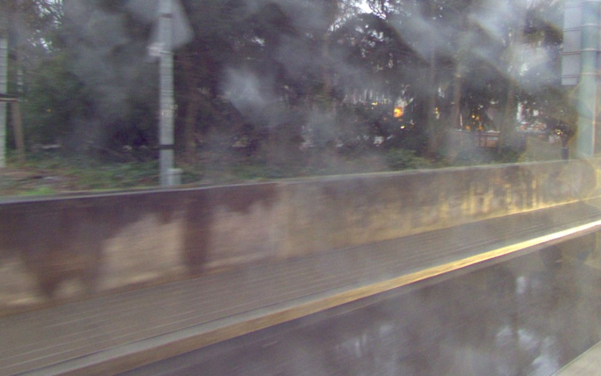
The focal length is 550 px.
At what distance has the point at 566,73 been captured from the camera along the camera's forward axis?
1299cm

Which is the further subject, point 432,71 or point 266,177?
point 432,71

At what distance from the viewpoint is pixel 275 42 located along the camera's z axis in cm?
917

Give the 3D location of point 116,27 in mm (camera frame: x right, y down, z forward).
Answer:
(-3178, -2654, 9063)

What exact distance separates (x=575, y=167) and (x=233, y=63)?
22.4ft

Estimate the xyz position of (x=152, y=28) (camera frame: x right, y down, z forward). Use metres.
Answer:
(-2.70, -2.78, 9.61)

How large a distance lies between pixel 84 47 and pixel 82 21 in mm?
452

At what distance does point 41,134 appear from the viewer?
473 inches

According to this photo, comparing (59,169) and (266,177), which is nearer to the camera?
(266,177)

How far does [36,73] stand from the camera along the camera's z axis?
437 inches

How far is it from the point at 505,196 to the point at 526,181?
2.36 ft

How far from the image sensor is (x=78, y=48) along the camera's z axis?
9.20m

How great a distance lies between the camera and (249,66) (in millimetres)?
8726

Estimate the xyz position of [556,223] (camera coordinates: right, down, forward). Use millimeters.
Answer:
(3713, 478, 8309)

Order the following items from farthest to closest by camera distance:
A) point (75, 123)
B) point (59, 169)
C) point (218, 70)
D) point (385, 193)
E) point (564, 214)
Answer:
point (75, 123) > point (59, 169) > point (564, 214) > point (218, 70) > point (385, 193)

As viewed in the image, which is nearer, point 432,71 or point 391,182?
point 391,182

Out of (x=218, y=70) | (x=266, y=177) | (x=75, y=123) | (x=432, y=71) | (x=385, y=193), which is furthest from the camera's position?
(x=432, y=71)

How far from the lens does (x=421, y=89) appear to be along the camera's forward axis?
18074 millimetres

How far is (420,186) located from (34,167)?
703cm

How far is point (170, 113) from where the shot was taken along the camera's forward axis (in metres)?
8.50

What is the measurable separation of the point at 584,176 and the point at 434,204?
510 cm

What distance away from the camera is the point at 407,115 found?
58.2 feet

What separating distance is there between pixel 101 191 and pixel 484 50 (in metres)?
12.5
